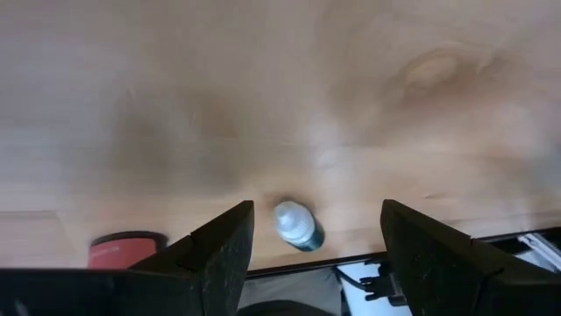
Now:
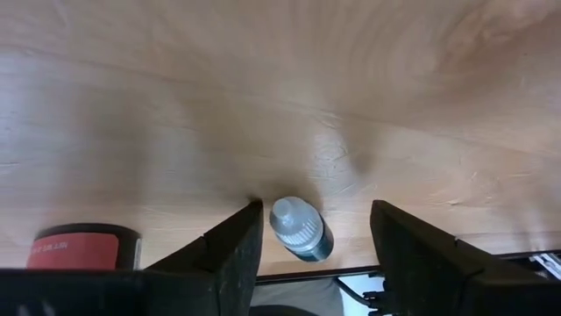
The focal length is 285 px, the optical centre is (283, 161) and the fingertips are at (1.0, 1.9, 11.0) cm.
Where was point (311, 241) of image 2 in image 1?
[305, 235]
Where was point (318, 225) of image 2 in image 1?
[310, 221]
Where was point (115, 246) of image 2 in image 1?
[153, 248]
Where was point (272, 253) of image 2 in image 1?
[275, 247]
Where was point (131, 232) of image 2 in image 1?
[163, 236]
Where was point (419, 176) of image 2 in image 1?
[392, 179]
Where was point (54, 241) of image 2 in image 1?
[108, 246]
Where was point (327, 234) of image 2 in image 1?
[318, 228]
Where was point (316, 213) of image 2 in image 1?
[308, 212]
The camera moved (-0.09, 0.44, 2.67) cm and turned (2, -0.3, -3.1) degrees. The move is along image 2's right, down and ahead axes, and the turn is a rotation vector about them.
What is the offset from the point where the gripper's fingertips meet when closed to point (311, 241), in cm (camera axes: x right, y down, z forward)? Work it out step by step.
Same point in image 1: (305, 235)
Lens distortion: small
Corrected for the turn = (305, 235) rotated by (-2, 0.3, 3.1) degrees = (302, 247)
Shift in x = 302 − 311 = -9 px, too small to triangulate
Depth by eye ≈ 9.7 cm
Right of the camera = (x − centre x) × depth / focal length = (311 − 283) × 9.7 / 285 = 1.0 cm
Down from the camera = (y − centre y) × depth / focal length = (241 − 161) × 9.7 / 285 = 2.7 cm
From the fingertips = (right, down, depth) − fingertips = (1.0, 2.7, 9.7) − (1.0, 1.9, 11.0) = (0.0, 0.8, -1.3) cm
Between the fingers? yes
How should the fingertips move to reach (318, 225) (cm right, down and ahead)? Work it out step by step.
Same point in image 1: (310, 221)
Lens distortion: small
Corrected for the turn = (310, 221) rotated by (-2, 0.3, 3.1) degrees = (308, 233)
Shift in x = 308 − 318 = -10 px
Pixels from centre = 308 − 283 = 25 px
Depth = (focal length × move right − pixels from centre × move ahead) / shift = (285 × (-0.09) − 25 × 2.67) / (-10) = (-25.65 − 66.75) / (-10) = -92.4 / (-10) = 9.2 cm
Right of the camera = (x − centre x) × depth / focal length = (318 − 283) × 9.2 / 285 = 1.1 cm
Down from the camera = (y − centre y) × depth / focal length = (225 − 161) × 9.2 / 285 = 2.1 cm
From the fingertips = (right, down, depth) − fingertips = (1.1, 2.1, 9.2) − (1.0, 1.9, 11.0) = (0.1, 0.2, -1.8) cm
Between the fingers? yes
